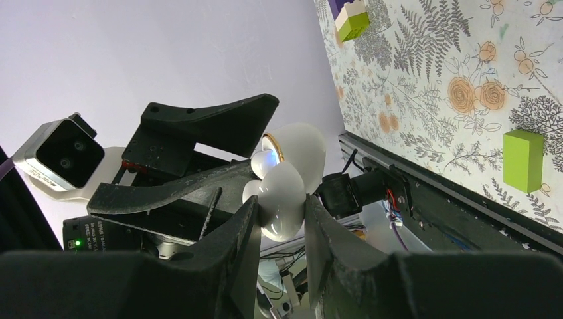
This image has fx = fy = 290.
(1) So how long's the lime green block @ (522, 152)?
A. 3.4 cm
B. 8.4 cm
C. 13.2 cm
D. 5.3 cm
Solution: D.
